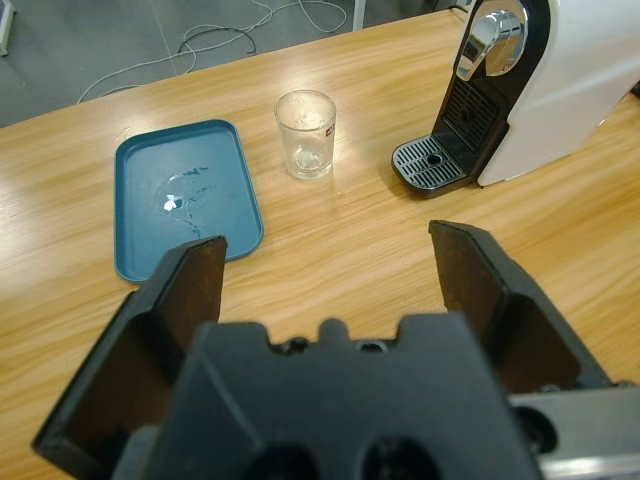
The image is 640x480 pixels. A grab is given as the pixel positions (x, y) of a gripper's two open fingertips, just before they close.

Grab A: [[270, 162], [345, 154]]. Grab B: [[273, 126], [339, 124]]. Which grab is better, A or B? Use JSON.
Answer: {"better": "B", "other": "slips"}

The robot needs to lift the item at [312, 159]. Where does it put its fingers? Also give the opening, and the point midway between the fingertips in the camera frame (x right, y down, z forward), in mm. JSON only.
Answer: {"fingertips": [[270, 132], [342, 128]], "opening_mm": 90, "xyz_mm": [-25, -162, 373]}

